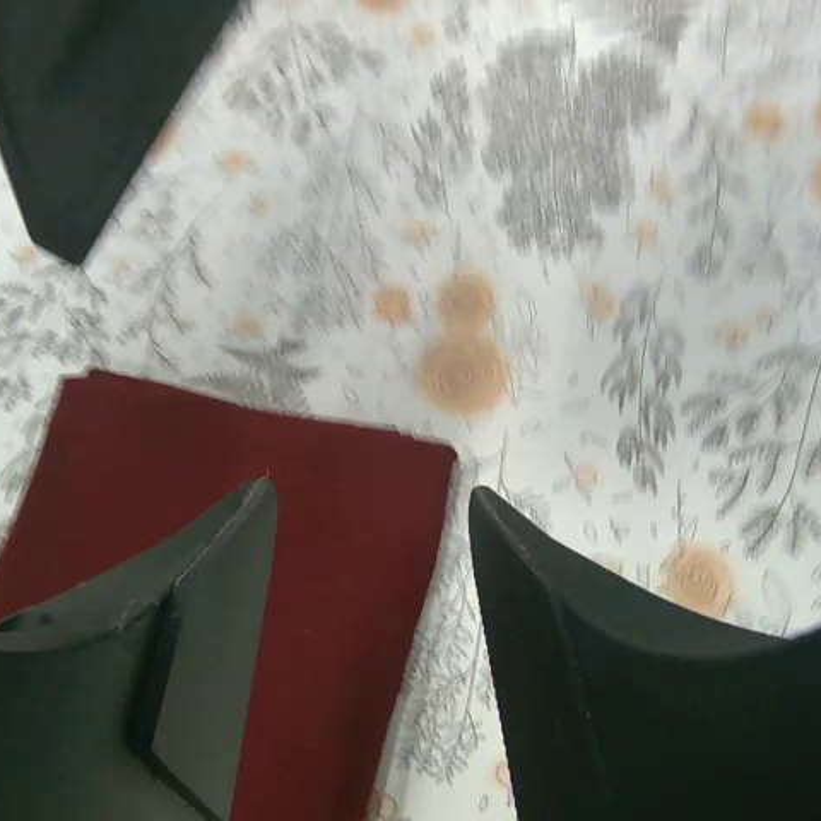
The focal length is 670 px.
Question: How far sideways must you move the gripper to be aligned with the maroon cloth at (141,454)?
Answer: 11.9 centimetres to the left

